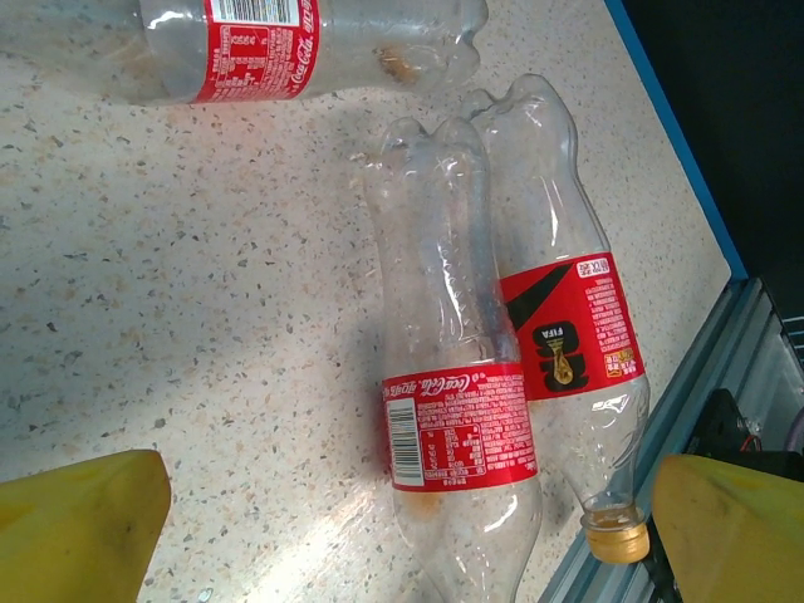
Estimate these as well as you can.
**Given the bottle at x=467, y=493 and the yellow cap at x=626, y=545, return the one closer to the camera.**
The bottle.

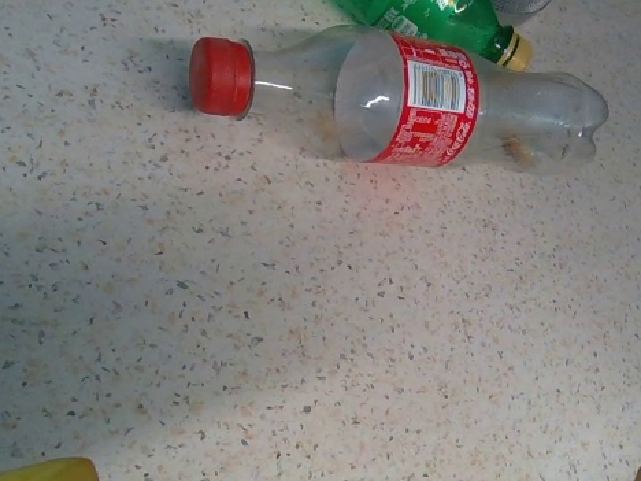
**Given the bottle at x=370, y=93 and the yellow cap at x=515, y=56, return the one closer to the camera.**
The bottle.

